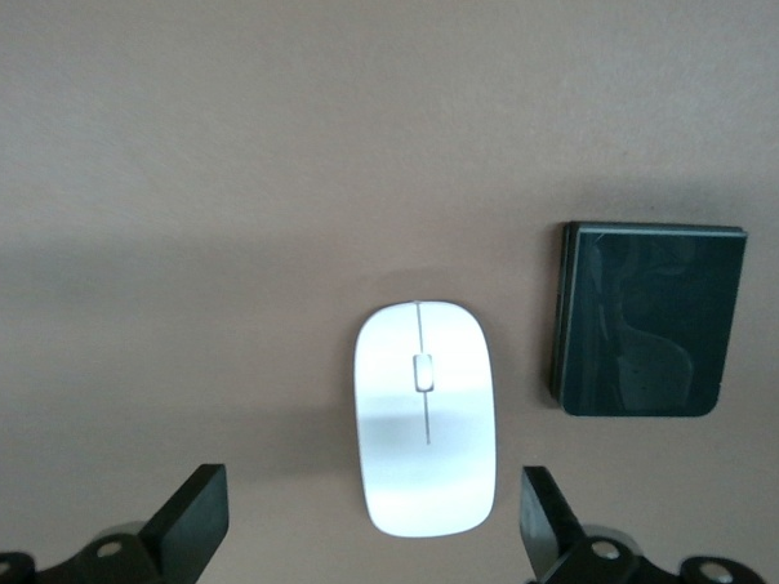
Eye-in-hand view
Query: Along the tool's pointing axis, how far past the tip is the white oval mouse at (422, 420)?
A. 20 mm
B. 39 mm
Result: B.
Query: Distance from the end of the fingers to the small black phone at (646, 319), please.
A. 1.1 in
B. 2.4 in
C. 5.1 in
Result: C.
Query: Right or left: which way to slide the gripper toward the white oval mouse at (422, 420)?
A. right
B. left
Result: A.
